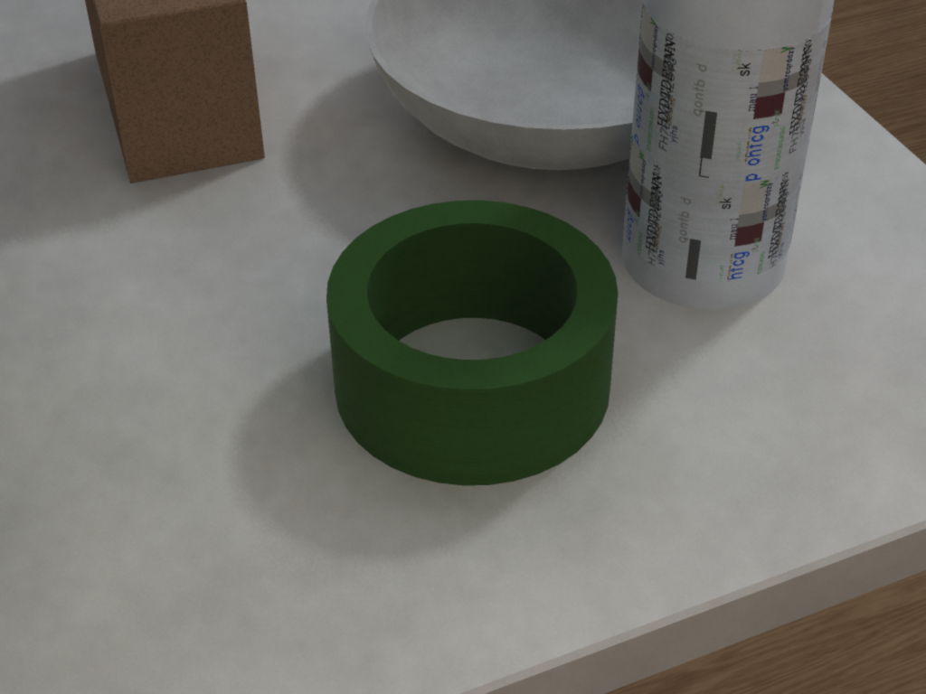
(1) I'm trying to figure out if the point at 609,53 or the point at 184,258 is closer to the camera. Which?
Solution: the point at 184,258
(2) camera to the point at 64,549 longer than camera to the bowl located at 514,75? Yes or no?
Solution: no
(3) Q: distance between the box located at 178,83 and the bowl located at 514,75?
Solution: 0.170 m
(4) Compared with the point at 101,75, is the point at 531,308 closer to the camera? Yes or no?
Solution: yes
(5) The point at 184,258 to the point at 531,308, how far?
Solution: 0.152 m
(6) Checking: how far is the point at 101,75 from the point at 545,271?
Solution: 0.283 m
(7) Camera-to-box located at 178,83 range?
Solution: 0.644 m
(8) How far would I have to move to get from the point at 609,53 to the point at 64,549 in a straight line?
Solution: 0.369 m
